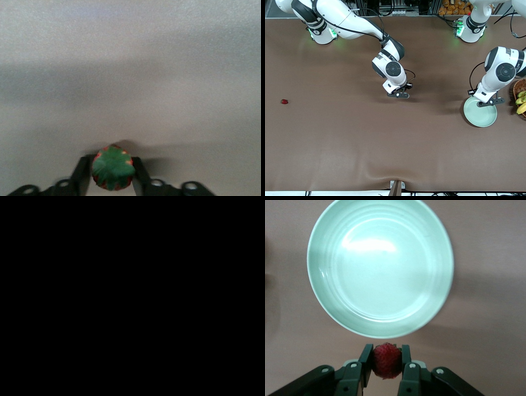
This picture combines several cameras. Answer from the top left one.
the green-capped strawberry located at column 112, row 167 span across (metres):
0.03
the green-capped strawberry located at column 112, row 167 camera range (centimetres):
13
